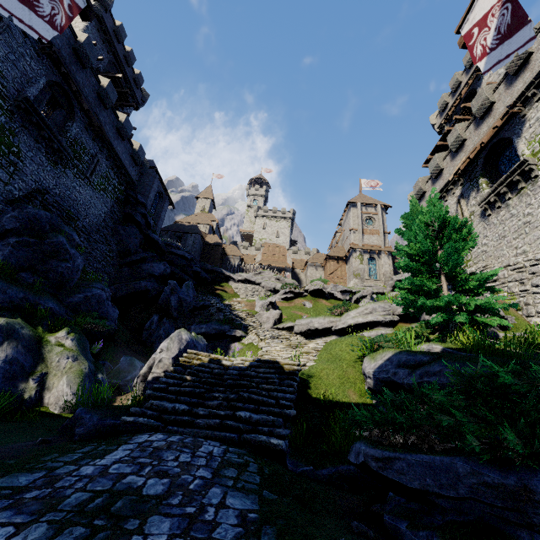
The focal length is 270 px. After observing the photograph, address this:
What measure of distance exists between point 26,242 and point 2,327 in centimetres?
685

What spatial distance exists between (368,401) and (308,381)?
1981 millimetres

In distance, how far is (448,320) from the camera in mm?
9984

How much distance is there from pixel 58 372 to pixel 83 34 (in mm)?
23308

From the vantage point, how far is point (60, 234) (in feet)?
50.1

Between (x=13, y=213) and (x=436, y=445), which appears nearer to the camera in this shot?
(x=436, y=445)

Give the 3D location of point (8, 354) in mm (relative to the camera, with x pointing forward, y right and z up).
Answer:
(8445, -8195, -2652)

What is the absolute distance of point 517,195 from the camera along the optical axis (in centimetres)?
1697

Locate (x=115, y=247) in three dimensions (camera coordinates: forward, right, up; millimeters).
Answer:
(25297, -14506, 2095)

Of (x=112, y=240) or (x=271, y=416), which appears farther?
(x=112, y=240)

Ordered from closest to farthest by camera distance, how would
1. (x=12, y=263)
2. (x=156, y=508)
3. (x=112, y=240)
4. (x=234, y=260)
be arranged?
1. (x=156, y=508)
2. (x=12, y=263)
3. (x=112, y=240)
4. (x=234, y=260)

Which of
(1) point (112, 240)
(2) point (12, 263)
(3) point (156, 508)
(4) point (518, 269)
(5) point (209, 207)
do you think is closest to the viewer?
(3) point (156, 508)

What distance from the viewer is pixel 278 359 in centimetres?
1362

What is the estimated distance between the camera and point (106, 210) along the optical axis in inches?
961

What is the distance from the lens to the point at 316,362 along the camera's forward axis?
38.7ft

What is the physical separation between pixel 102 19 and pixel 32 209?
90.6ft

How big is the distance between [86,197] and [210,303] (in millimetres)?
13144

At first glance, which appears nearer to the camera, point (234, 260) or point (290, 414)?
point (290, 414)

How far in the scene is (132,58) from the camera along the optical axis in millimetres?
33750

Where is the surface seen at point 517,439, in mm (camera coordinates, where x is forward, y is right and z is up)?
(2707, 2483, -1696)

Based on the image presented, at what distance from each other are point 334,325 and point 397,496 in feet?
47.2

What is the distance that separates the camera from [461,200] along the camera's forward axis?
72.5ft

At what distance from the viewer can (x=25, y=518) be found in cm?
258
